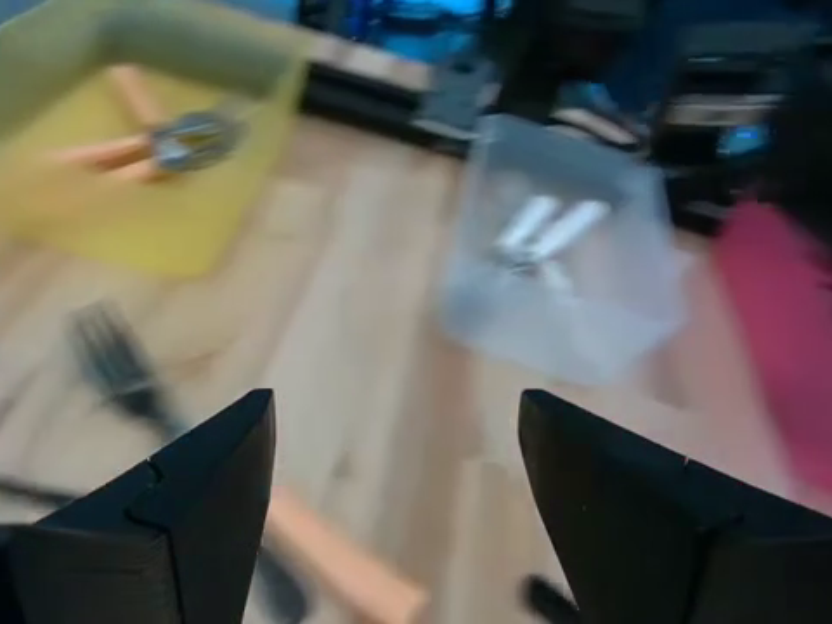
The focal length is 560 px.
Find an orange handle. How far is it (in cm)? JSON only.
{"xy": [351, 572], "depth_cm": 22.3}
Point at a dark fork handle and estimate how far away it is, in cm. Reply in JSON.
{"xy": [35, 493], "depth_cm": 22.9}
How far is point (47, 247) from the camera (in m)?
0.32
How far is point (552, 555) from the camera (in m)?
0.25
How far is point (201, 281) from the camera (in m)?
0.33
